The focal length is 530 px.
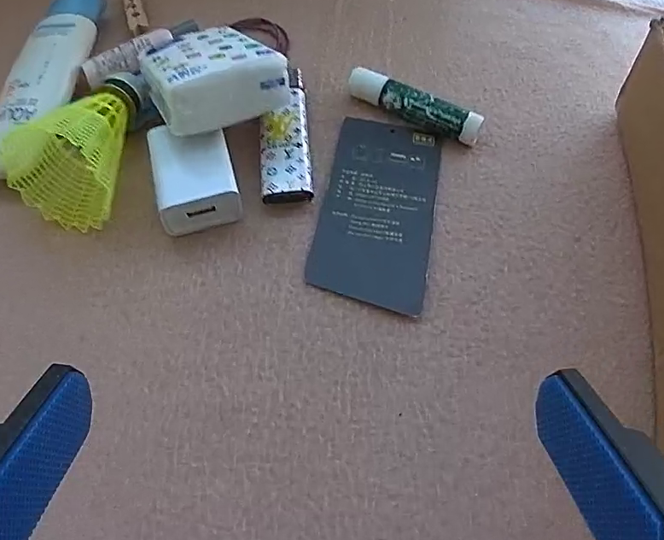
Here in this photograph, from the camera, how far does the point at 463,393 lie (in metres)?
0.19

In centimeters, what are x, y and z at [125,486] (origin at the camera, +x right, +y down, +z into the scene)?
(-7.5, 8.3, 17.5)

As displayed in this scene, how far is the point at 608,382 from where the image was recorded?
0.19 metres

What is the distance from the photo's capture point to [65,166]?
198 millimetres

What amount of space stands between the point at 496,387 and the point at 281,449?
84 millimetres

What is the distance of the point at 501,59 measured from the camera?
278 millimetres

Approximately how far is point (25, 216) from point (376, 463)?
198 mm

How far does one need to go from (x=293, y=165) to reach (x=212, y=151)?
0.118 ft

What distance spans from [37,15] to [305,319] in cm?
31.1

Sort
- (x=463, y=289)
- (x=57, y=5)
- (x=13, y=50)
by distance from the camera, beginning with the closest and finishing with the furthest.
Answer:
(x=463, y=289), (x=57, y=5), (x=13, y=50)

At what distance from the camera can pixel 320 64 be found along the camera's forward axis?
0.27 meters

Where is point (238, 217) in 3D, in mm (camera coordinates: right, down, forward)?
(-41, -23, 226)

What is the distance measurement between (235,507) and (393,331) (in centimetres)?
9.0

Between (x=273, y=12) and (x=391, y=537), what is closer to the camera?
(x=391, y=537)

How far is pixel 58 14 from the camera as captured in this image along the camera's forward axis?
26.6cm

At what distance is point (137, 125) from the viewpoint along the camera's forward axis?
24.7 cm

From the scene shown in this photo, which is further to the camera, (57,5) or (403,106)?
(57,5)

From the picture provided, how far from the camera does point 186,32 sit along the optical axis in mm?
269

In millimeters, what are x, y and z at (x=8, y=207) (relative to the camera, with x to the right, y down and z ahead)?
(-165, -29, 231)

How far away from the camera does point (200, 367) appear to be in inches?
7.76

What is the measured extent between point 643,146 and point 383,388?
0.17m

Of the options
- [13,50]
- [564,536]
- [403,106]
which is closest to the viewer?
[564,536]

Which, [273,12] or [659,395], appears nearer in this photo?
[659,395]
